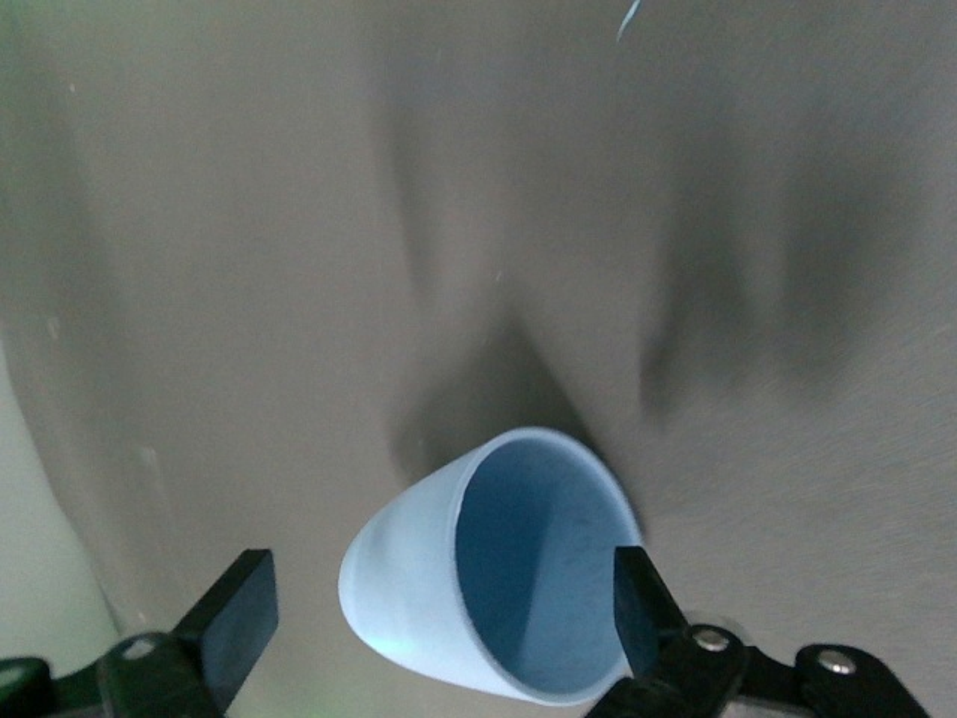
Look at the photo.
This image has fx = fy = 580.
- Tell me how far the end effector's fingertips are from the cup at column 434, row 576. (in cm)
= 1.6
